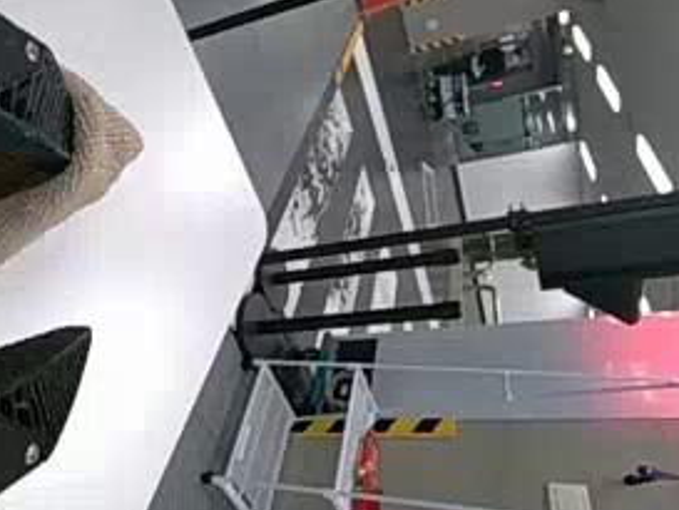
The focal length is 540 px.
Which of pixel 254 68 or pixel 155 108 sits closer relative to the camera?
pixel 155 108

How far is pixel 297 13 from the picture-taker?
3.564 meters

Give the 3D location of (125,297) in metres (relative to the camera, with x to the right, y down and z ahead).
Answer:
(-0.183, 0.036, 0.444)

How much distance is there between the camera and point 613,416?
84.27 inches

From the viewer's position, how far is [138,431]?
435 millimetres

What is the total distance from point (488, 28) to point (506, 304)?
4586 mm

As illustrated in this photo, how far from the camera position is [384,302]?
15.902ft

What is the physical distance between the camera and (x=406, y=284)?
5927 millimetres

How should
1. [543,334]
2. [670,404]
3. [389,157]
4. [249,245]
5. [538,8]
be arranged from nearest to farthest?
[249,245] → [670,404] → [543,334] → [389,157] → [538,8]

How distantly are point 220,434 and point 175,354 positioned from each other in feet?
5.468

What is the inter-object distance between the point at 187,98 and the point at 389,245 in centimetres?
163.3

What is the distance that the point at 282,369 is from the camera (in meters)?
2.509

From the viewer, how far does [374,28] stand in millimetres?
5903

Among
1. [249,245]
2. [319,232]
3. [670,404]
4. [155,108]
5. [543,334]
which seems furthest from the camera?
[319,232]

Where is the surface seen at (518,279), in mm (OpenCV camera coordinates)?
(3174, 445, 10105)

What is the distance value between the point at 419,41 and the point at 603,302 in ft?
20.681

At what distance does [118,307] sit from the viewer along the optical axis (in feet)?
1.422

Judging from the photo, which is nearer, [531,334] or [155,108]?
[155,108]

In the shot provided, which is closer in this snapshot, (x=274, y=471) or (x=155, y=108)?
(x=155, y=108)

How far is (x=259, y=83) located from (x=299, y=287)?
3.650ft

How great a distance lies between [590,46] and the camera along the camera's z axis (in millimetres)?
7261

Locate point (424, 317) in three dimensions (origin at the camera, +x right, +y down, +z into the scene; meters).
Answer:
(0.318, 0.240, 2.137)

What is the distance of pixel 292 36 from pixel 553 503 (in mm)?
2879
